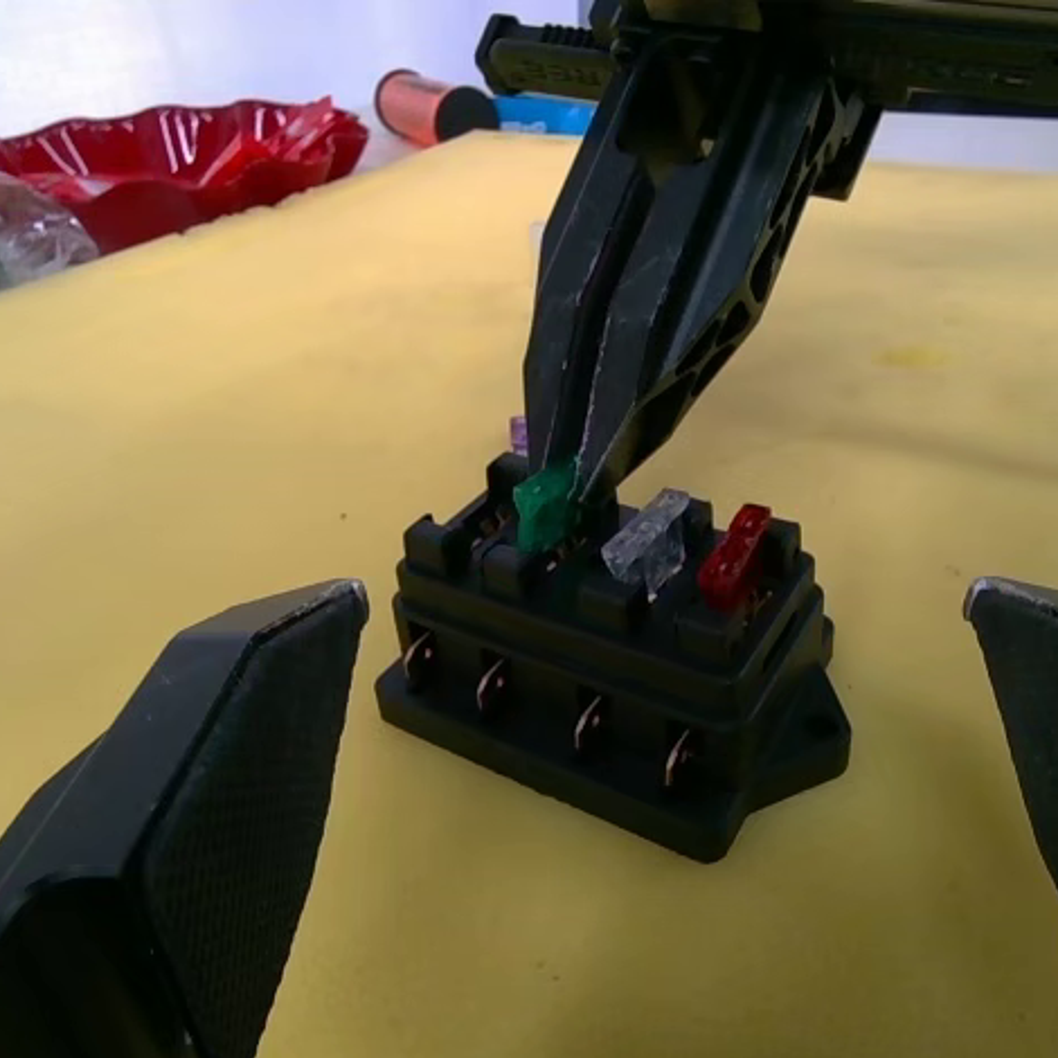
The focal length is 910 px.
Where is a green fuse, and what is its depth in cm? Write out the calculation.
Pixel: (545, 496)
Endpoints: (544, 471), (544, 550)
Size in pixels = 550 - 471 = 79 px
True size ≈ 1.2 cm
Depth = focal length · true size / size in pixels = 910 · 1.2 / 79 = 13.8 cm
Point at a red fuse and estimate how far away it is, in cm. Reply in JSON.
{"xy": [730, 572], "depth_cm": 12.4}
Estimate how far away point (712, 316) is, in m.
0.131
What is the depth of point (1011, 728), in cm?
9.5
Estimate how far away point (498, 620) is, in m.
0.139
